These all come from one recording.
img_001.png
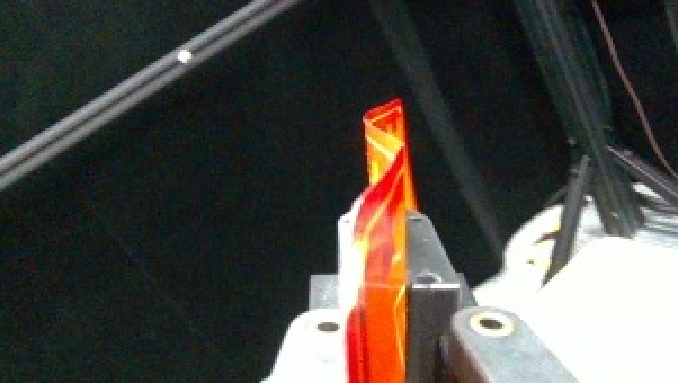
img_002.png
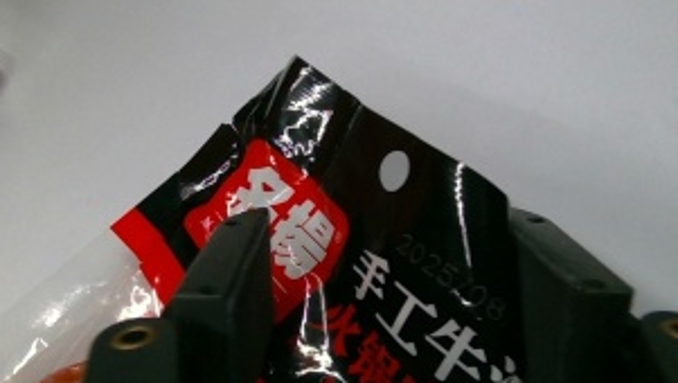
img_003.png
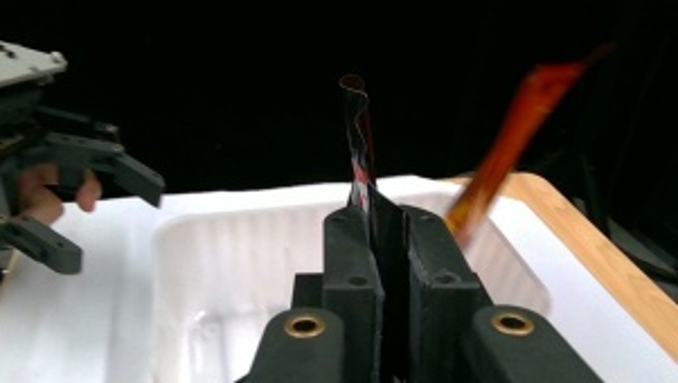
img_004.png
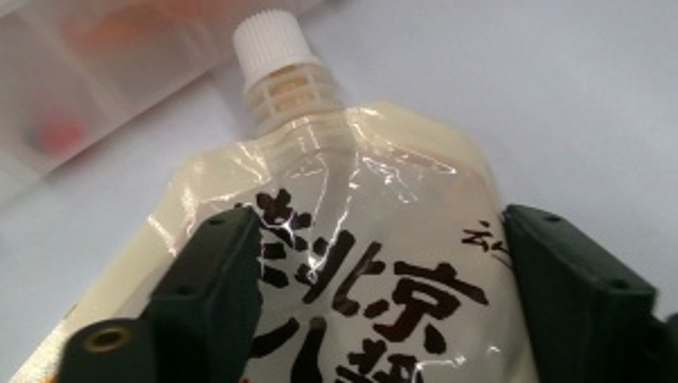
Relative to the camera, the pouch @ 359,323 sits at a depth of 0.09 m.
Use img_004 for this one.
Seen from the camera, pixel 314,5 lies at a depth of 0.14 m.
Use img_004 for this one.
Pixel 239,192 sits 0.10 m from the camera.
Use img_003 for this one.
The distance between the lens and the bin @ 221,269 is 0.36 m.
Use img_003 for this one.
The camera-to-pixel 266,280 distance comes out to 0.38 m.
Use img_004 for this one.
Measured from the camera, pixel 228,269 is 0.07 m away.
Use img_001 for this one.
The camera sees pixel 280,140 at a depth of 1.10 m.
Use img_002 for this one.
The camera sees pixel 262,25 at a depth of 0.18 m.
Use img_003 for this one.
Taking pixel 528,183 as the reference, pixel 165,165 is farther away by 0.72 m.
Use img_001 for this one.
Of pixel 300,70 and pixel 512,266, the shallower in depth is pixel 300,70.
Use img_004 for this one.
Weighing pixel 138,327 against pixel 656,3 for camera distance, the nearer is pixel 138,327.
